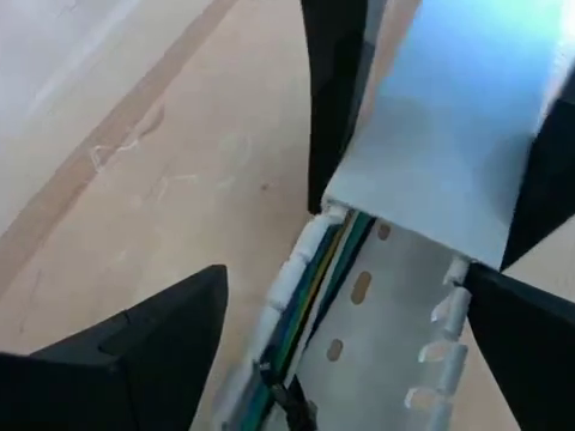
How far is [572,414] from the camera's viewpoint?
0.065 meters

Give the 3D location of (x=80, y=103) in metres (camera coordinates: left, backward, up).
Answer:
(0.093, -0.176, 0.050)

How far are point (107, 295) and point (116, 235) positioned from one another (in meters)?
0.023

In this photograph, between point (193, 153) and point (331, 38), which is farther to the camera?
point (193, 153)

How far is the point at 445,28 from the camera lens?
12.7cm

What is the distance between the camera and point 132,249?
149 mm

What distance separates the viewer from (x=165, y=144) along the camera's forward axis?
16.9 centimetres

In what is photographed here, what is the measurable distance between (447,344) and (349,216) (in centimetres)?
4.1

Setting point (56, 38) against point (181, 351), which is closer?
point (181, 351)

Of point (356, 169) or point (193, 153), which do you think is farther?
point (193, 153)

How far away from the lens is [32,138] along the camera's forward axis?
0.168 meters

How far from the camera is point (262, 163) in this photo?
16.6 cm

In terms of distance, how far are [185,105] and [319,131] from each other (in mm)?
95

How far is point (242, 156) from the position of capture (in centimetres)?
16.7

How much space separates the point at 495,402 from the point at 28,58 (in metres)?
0.245

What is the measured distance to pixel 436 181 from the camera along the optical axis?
0.341ft

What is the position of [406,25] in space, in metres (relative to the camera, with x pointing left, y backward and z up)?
(-0.062, -0.200, 0.099)
